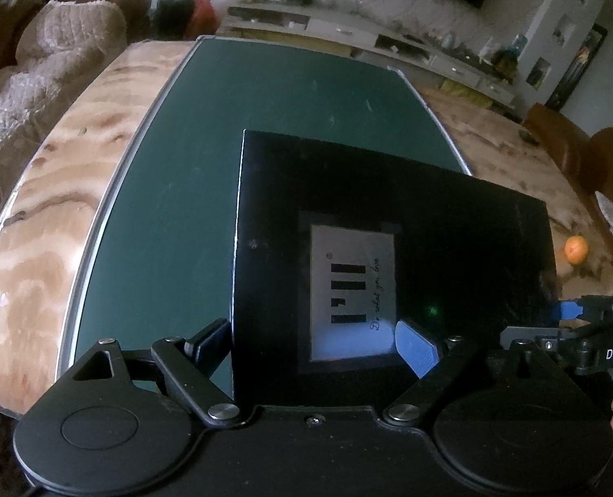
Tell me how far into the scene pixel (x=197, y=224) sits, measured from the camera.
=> Approx. 31 centimeters.
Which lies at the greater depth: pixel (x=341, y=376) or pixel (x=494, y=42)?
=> Pixel (x=494, y=42).
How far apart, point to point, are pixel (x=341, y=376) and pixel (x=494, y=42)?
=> Approx. 284 centimeters.
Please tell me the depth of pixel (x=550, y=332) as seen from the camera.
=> Approx. 13 centimeters.
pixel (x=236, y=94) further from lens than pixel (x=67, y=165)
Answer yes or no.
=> Yes.
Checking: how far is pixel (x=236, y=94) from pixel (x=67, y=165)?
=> Approx. 30 centimeters.
